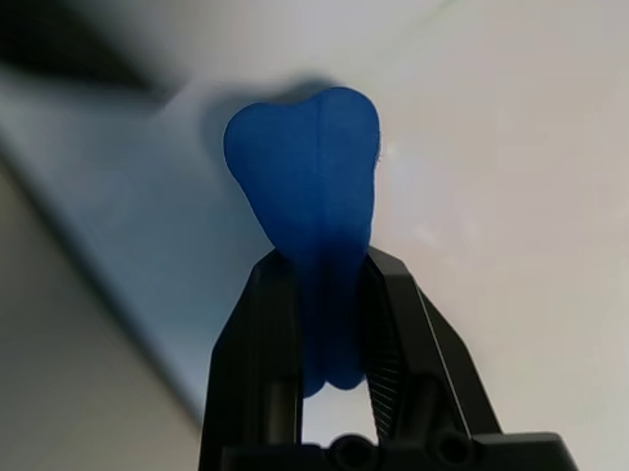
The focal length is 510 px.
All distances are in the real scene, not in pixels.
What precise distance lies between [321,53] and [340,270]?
0.057m

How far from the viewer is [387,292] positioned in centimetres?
10.7

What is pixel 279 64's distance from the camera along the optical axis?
136 millimetres

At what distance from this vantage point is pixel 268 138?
0.115 metres

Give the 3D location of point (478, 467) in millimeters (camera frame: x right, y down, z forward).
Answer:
(21, 30, 64)

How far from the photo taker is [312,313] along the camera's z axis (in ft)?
0.411

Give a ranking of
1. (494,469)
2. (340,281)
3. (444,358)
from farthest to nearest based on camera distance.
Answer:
(340,281) → (444,358) → (494,469)

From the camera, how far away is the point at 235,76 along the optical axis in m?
0.140

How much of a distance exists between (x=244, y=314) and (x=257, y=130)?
0.043 metres

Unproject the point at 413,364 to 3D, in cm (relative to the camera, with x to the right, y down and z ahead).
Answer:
(1.7, 2.3, 8.8)

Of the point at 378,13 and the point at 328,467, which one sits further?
the point at 378,13

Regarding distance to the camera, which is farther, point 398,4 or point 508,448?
point 398,4

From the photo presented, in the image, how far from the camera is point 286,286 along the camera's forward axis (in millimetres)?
105

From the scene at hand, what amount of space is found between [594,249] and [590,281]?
0.011 m

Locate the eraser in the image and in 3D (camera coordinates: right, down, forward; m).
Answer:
(309, 202), at (-0.001, -0.008, 0.118)

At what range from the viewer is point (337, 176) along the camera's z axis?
0.117m

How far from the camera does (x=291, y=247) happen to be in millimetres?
120
